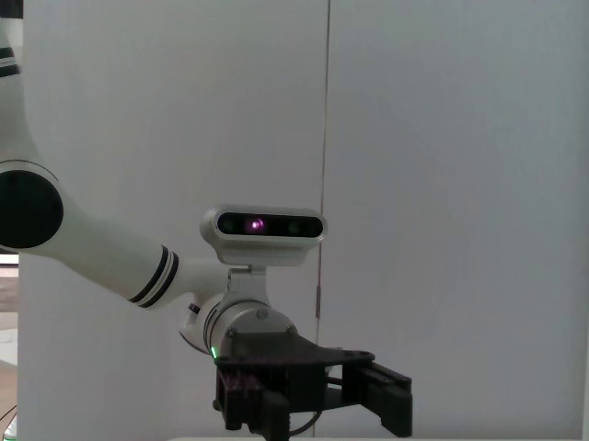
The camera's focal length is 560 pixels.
What's the straight distance from the spot at pixel column 529, row 28 over to the spot at pixel column 223, row 39, in mm?
=> 402
I need to know: is the spot at pixel column 273, row 298 over 600 mm from the camera? Reply YES or NO.
=> YES
What is the depth value of the spot at pixel column 223, row 39, in mm?
=> 711
The spot at pixel column 386, row 323 is how far from the camera, in mm?
=> 747
camera to the spot at pixel column 544, row 18 distance pls
Measure in mm.
=> 742
How far is the spot at pixel column 386, row 323 away from the spot at pixel column 154, row 228, in mm?
=> 329
In this picture, how far from the camera is the spot at pixel column 154, row 228, in mm?
=> 712
